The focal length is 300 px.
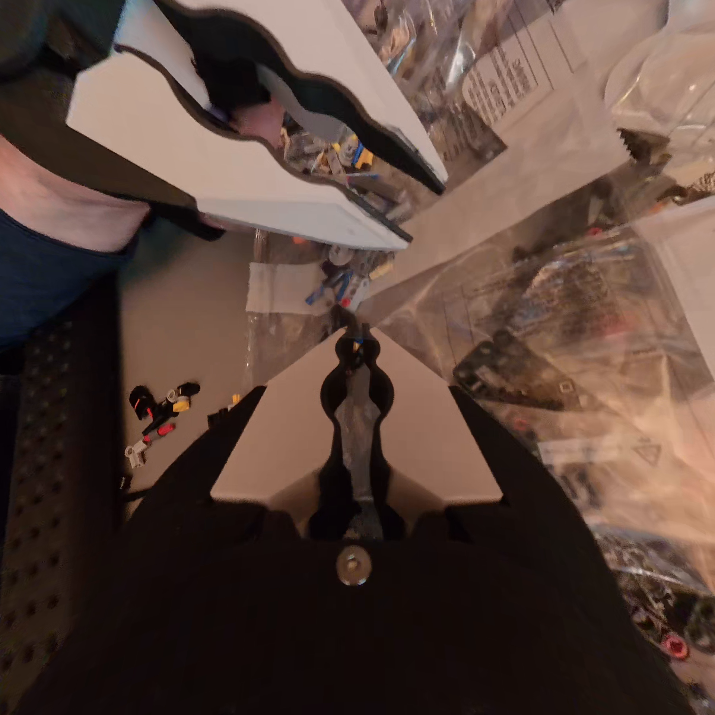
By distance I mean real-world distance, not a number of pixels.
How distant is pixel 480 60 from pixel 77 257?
283 mm

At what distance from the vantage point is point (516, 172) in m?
0.145

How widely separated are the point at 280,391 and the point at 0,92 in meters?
0.113

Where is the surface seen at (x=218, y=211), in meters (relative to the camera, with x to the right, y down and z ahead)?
(-0.042, -0.044, 0.090)

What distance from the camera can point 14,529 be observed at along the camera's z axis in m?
0.210

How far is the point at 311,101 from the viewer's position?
8.9 centimetres

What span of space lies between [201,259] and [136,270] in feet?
0.275

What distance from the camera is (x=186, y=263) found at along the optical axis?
0.866 feet

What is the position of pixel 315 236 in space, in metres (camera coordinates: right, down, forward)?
(-0.013, -0.038, 0.095)

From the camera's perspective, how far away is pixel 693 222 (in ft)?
0.361

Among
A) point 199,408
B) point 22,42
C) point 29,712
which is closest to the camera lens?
point 29,712

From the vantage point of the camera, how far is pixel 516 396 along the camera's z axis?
12.9cm

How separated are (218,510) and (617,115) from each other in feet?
0.817

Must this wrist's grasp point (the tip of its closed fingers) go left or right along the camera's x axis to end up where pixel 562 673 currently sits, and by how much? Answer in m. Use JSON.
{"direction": "right", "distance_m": 0.026}

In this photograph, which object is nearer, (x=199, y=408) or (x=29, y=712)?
(x=29, y=712)

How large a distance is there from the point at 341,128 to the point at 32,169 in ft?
0.505

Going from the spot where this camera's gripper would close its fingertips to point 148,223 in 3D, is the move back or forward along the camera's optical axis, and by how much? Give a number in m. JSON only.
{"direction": "forward", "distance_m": 0.145}

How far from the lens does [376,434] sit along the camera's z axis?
7.8 centimetres

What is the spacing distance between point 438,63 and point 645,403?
21.9cm

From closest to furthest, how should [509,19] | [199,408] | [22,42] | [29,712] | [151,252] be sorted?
[29,712] → [22,42] → [509,19] → [199,408] → [151,252]

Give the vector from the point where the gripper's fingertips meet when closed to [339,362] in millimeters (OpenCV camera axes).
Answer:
(-7, 17, -48)

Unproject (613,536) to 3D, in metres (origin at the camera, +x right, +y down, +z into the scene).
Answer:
(0.087, 0.061, 0.102)

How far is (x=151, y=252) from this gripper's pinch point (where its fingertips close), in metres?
0.255

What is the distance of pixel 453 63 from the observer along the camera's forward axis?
0.575ft

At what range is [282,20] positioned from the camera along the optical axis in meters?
0.078

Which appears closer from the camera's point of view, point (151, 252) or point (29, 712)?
point (29, 712)
